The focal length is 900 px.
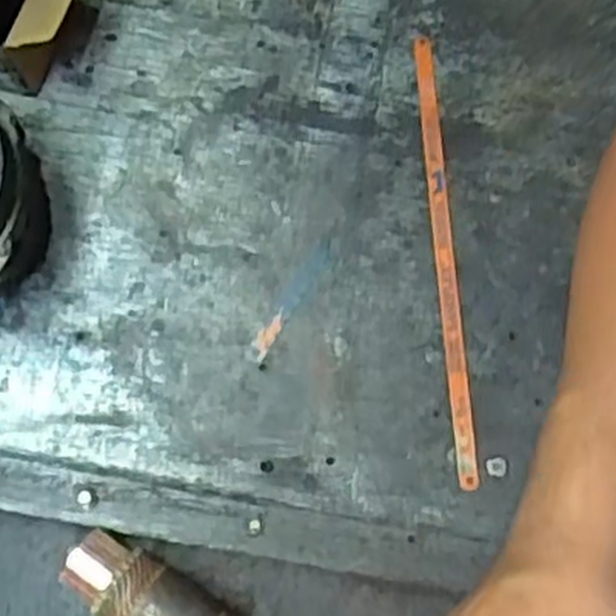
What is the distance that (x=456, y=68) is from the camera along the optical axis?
620mm

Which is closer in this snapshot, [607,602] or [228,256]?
[607,602]

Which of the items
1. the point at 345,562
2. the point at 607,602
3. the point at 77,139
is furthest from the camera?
the point at 77,139

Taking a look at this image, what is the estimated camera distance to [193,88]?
2.022ft

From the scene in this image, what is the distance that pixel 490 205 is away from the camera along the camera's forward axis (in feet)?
1.965

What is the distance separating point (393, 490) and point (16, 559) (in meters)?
0.234

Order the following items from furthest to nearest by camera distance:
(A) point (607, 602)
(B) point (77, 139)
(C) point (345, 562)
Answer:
(B) point (77, 139) → (C) point (345, 562) → (A) point (607, 602)

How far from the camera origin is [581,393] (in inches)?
14.49

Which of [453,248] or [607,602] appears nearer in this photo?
[607,602]

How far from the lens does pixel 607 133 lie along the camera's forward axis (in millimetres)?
609

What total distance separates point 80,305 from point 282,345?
13.0 centimetres

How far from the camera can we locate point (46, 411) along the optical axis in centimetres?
56.6

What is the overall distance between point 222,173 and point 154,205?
4.9 centimetres

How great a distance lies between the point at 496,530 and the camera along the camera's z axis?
0.546m

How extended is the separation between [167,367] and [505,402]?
21.3cm

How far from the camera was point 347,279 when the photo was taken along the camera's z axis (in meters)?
0.580

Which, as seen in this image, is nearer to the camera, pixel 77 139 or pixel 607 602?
pixel 607 602

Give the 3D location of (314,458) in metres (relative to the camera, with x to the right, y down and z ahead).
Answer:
(0.005, 0.090, 0.559)

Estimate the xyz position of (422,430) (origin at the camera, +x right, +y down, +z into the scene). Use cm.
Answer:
(7.1, 7.5, 56.1)

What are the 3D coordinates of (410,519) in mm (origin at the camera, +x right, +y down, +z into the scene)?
(62, 126, 551)

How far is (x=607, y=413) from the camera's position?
35.7 cm

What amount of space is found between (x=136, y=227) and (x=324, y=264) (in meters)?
0.125

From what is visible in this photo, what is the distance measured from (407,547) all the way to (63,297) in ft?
0.862
